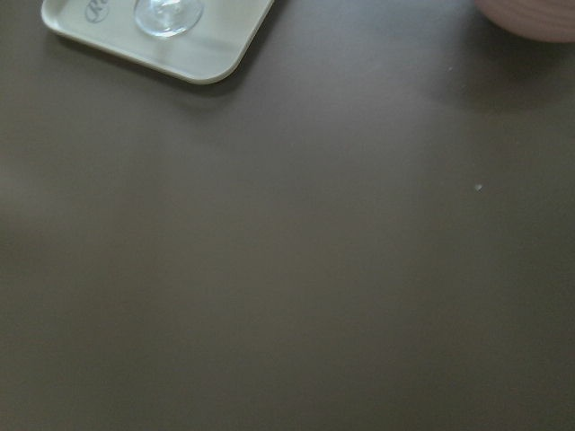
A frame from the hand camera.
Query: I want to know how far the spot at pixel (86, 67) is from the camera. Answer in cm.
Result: around 40.9 centimeters
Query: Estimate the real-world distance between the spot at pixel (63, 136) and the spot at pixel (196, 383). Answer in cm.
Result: around 25.1 centimeters
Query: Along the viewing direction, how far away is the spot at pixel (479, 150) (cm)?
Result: around 33.3 centimeters
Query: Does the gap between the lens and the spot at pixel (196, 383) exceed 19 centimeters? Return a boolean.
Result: true
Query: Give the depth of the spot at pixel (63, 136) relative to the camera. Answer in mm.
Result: around 378 millimeters
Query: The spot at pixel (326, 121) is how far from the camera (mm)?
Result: around 354 millimeters
